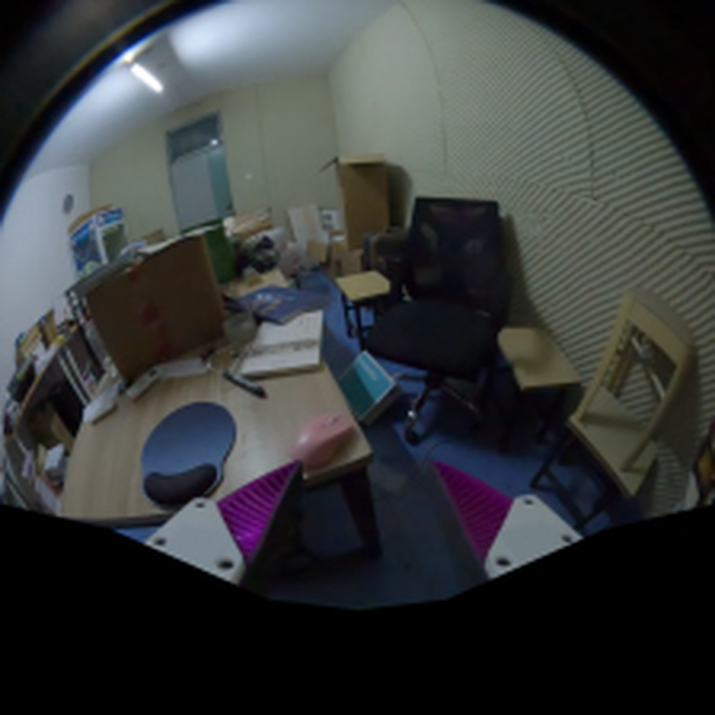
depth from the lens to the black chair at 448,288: 131.6 centimeters
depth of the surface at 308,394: 51.9 centimeters
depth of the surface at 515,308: 128.3 centimeters
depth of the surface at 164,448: 42.2 centimeters
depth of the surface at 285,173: 314.8 centimeters
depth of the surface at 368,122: 207.4 centimeters
